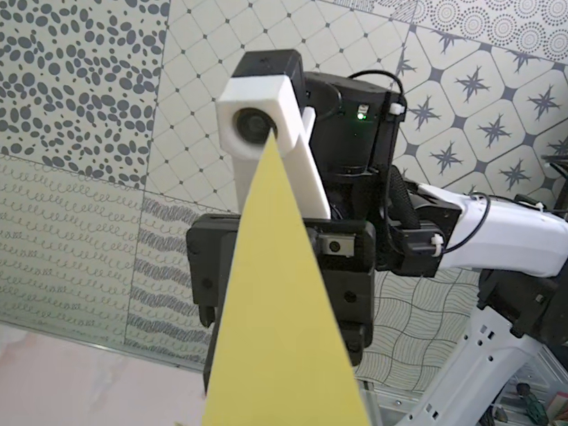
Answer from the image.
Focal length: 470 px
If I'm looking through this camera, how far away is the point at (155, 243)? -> approx. 83.0 centimetres
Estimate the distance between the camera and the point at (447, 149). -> approx. 76.3 centimetres
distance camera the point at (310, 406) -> approx. 8.1 centimetres
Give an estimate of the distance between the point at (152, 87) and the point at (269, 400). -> approx. 71.3 centimetres
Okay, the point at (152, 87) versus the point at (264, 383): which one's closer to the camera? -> the point at (264, 383)
